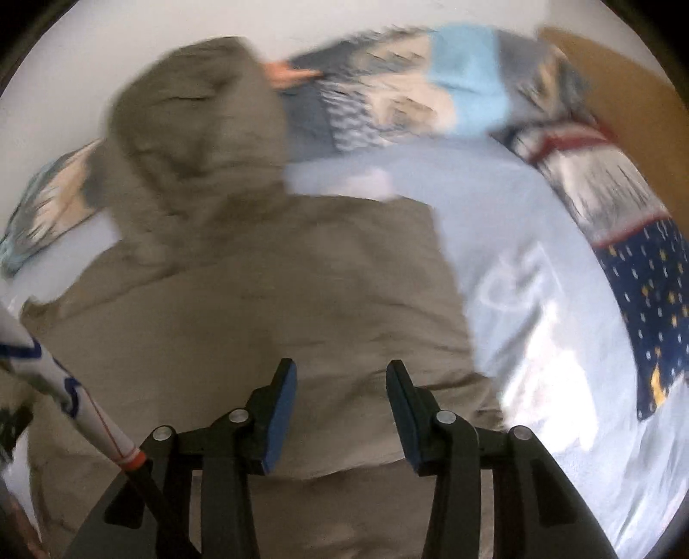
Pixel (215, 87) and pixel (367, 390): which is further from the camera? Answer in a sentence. I think pixel (215, 87).
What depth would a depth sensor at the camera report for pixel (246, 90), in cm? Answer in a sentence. That's 20.0 cm.
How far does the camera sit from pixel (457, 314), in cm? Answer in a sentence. The camera is 15.5 cm from pixel (457, 314).
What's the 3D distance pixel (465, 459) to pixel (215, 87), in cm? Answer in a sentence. I'd say 38.0 cm.
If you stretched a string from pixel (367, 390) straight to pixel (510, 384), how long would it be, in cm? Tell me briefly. roughly 13.0 cm
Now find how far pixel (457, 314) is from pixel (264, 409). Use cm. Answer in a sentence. It comes to 12.6 cm.
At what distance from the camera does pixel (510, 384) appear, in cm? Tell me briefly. Somewhere near 17.7 cm.
